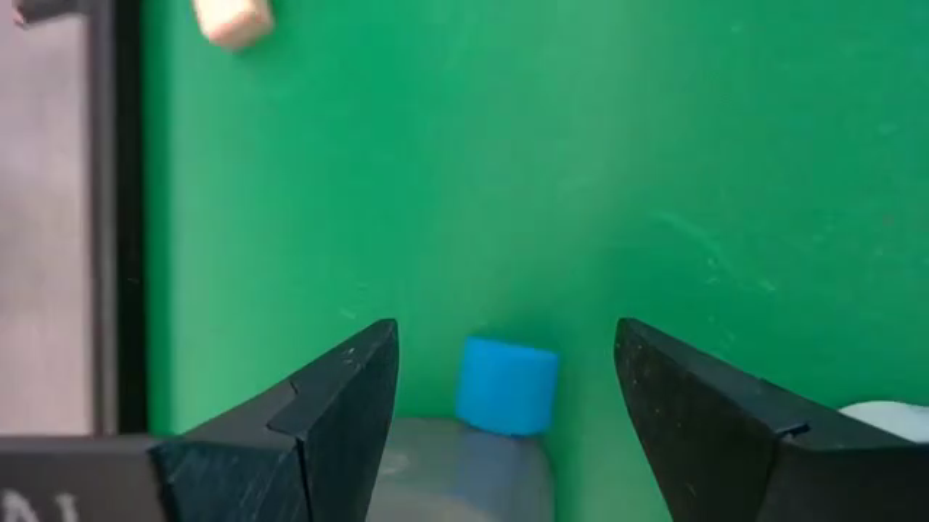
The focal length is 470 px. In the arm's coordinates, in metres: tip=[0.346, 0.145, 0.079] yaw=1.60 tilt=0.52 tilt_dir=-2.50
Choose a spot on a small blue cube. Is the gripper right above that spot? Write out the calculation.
Small blue cube: at (507, 384)
Going straight down, the gripper lands at: (558, 327)
Offset right in the picture ≈ -0.017 m
Offset up in the picture ≈ -0.020 m
Picture right, in the arm's axes = (cos(yaw), sin(yaw)) = (cos(1.60), sin(1.60)) = (-0.029, 1.000)
Picture up, in the arm's axes = (-sin(yaw), cos(yaw)) = (-1.000, -0.029)
Move = offset right × picture right + offset up × picture up = -0.017 × (-0.029, 1.000) + (-0.020) × (-1.000, -0.029) = (0.020, -0.016) m
Goal = tip + move = (0.346, 0.145) + (0.020, -0.016) = (0.366, 0.129) m
Distance to move = √(0.020² + (-0.016)²) = 0.026 m
Lined up (within 0.02 m)? 0.026 ≥ 0.02, so no
